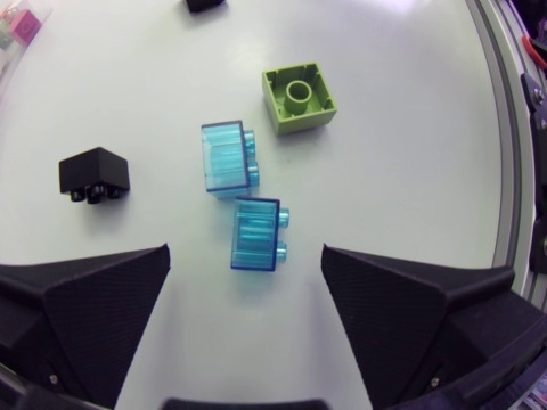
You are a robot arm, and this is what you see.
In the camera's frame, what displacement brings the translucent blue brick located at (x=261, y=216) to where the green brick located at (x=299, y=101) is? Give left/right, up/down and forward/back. Right by 20 millimeters, then up by 56 millimeters, then forward by 12 millimeters.
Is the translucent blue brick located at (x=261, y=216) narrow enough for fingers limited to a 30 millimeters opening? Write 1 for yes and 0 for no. 1
